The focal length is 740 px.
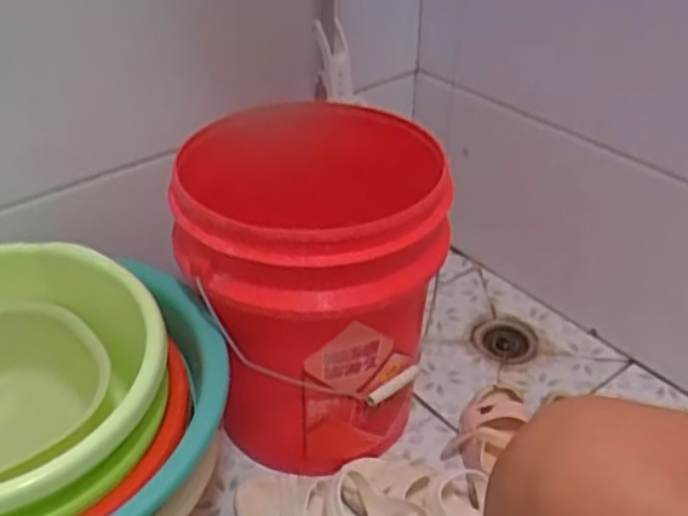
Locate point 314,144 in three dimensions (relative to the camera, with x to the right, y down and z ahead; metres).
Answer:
(-0.035, -0.133, 0.865)

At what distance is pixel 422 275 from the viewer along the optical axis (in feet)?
2.675

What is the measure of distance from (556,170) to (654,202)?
0.505 ft

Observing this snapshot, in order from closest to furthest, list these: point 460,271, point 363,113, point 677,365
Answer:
point 363,113 → point 677,365 → point 460,271

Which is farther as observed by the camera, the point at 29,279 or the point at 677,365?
the point at 677,365

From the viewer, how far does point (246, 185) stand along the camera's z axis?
914mm

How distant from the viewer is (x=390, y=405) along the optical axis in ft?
2.903

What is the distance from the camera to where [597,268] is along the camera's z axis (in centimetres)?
126.7

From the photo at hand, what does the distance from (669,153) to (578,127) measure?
12.1 centimetres

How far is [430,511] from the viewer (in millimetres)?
826

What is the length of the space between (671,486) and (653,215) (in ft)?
2.811

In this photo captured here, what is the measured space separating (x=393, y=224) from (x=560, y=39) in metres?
0.222

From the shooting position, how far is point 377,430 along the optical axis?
35.87 inches

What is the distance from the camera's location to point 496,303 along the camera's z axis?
1.273 metres

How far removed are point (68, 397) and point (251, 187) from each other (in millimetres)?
334

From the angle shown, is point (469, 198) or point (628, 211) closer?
point (628, 211)

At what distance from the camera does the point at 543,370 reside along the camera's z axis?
1124 mm

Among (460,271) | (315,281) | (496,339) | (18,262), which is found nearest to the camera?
(315,281)

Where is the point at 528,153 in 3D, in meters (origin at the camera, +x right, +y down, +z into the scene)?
(0.297, -0.169, 1.199)

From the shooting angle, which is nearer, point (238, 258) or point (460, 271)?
point (238, 258)

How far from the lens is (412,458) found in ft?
3.177

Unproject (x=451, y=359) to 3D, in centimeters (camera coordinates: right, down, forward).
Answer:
(16.7, 15.8, 115.8)

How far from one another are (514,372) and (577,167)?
12.82 inches
